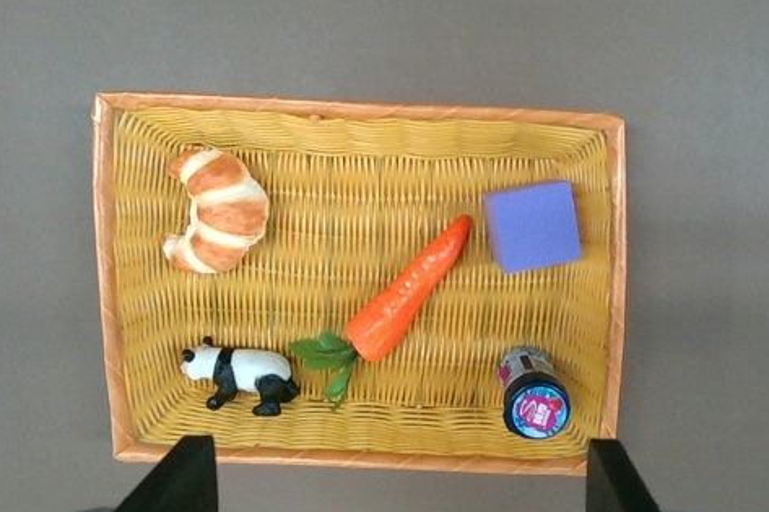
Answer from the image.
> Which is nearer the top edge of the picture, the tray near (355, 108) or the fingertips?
The tray near (355, 108) is closer to the top edge than the fingertips.
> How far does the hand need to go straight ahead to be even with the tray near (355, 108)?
The fingertips would draw level with the tray near (355, 108) after a forward move of 30.9 cm.
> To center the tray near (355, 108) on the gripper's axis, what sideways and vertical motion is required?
To aim the arm at the tray near (355, 108), jog it 5.3 cm left and 13.0 cm up.
